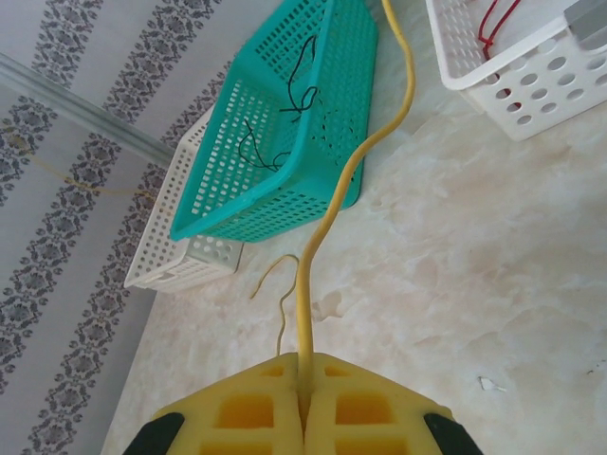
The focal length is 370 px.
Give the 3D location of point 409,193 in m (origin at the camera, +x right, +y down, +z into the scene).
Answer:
(0.093, -0.033, 0.328)

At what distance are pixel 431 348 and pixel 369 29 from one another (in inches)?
15.35

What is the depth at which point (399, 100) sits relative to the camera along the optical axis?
39.6cm

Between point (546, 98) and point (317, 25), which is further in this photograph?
point (317, 25)

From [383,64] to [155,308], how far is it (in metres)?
0.591

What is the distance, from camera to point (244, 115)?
22.69 inches

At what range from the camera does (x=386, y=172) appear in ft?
1.195

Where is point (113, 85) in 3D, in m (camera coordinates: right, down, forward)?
(-0.379, -0.291, 0.737)

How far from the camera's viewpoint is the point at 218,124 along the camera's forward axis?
1.793ft

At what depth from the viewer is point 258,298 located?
0.449m

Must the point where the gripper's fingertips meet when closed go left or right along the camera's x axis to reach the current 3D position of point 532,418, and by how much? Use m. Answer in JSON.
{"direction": "right", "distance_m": 0.119}

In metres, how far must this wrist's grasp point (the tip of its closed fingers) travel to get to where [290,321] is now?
0.294

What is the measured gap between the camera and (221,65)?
65.4cm

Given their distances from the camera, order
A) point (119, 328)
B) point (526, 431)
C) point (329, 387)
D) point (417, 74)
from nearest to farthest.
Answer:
point (329, 387), point (526, 431), point (417, 74), point (119, 328)

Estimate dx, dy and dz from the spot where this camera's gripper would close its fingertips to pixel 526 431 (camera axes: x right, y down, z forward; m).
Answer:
(0.115, 0.069, 0.099)

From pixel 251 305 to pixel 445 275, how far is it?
0.255 metres

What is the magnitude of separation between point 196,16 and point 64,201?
45.0 centimetres

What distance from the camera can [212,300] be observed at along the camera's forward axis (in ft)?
1.767

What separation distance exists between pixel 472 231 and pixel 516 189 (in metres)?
0.040

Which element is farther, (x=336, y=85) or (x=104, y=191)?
(x=104, y=191)

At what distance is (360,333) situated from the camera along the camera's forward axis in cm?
30.5

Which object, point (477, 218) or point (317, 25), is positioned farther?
point (317, 25)

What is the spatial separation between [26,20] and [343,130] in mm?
635

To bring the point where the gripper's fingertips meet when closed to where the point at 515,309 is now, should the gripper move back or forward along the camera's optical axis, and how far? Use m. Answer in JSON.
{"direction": "forward", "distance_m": 0.128}

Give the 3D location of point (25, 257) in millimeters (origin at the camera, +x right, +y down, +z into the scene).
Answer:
(-512, 48, 678)

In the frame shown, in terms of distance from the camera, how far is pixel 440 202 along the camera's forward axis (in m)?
0.298

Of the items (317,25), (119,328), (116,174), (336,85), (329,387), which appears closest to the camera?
(329,387)
